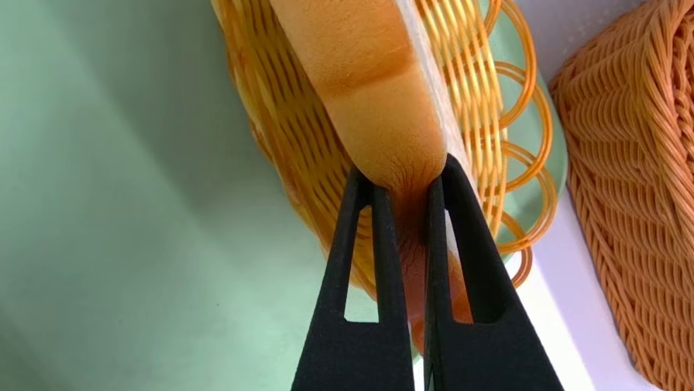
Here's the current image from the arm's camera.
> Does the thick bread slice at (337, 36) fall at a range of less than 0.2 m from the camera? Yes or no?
yes
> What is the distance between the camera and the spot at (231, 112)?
approx. 0.184 m
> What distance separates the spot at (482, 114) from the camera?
approx. 0.199 m
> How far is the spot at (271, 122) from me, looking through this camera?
approx. 0.157 m
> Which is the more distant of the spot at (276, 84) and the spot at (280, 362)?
the spot at (280, 362)
